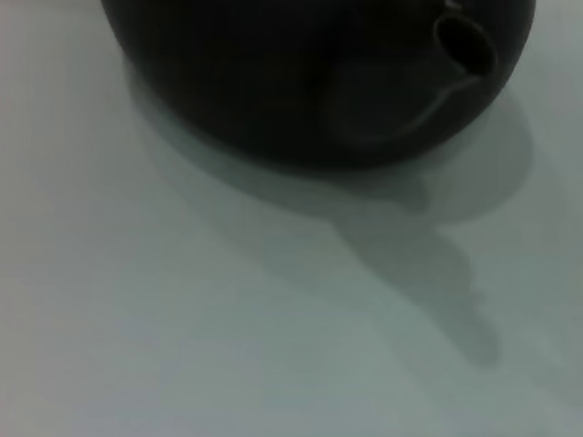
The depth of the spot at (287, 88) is 10 inches.
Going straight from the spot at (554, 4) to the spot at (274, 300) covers 9 inches.
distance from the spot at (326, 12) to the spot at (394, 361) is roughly 4 inches
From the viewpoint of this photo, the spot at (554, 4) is 17 inches away.
